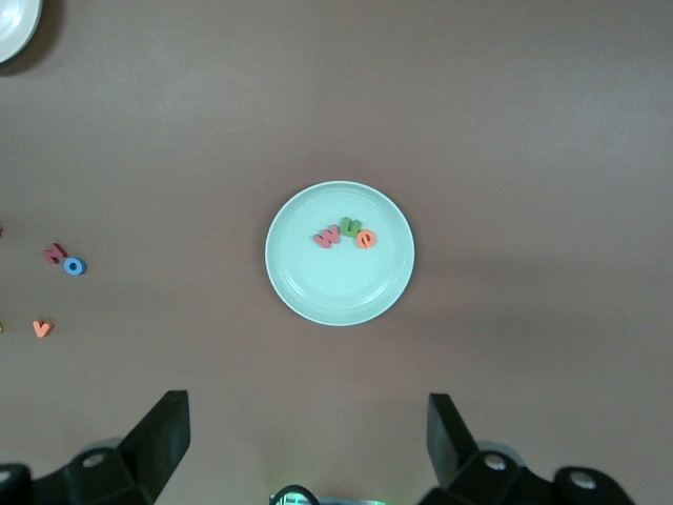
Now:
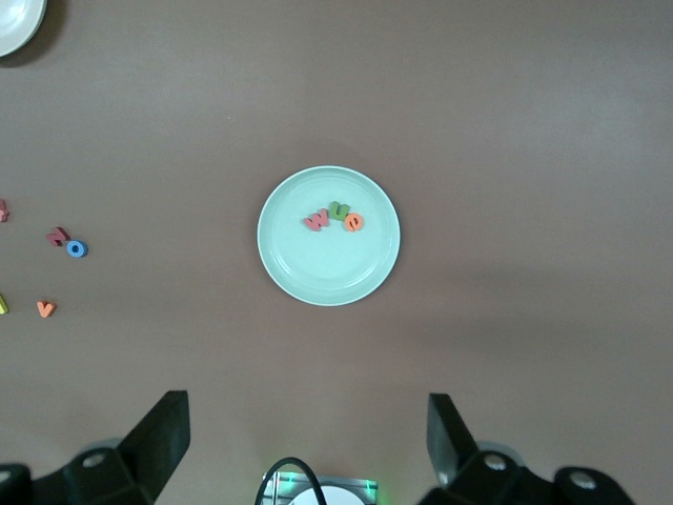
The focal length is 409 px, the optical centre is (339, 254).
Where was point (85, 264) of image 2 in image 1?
[83, 282]
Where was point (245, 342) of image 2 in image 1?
[251, 362]
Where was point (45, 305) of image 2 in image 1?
[41, 325]
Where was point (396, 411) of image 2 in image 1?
[408, 432]
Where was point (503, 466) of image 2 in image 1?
on the gripper
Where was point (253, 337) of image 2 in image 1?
[260, 356]
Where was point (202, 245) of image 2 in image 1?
[207, 262]
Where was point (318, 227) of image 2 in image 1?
[328, 244]
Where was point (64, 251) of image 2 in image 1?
[61, 269]
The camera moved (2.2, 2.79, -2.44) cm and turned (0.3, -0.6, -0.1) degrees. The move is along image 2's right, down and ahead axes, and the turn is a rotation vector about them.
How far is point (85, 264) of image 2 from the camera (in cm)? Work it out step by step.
Match in image 1: (83, 282)
Lens distortion: small
Corrected for the turn = (83, 282) rotated by (-0.3, 0.6, 0.1) degrees = (89, 284)
Shift in y = 284 − 264 = 20 px
Pixels from centre = 284 − 254 = 30 px
Depth = (focal length × move down − pixels from centre × move ahead) / shift = (409 × 2.79 − 30 × (-2.44)) / 20 = (1141.11 − (-73.2)) / 20 = 1214.31 / 20 = 60.7 cm
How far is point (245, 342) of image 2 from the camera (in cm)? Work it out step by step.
Match in image 1: (251, 362)
Lens distortion: small
Corrected for the turn = (251, 362) rotated by (-0.3, 0.6, 0.1) degrees = (255, 364)
Shift in y = 364 − 342 = 22 px
Pixels from centre = 364 − 254 = 110 px
Depth = (focal length × move down − pixels from centre × move ahead) / shift = (409 × 2.79 − 110 × (-2.44)) / 22 = (1141.11 − (-268.4)) / 22 = 1409.51 / 22 = 64.1 cm
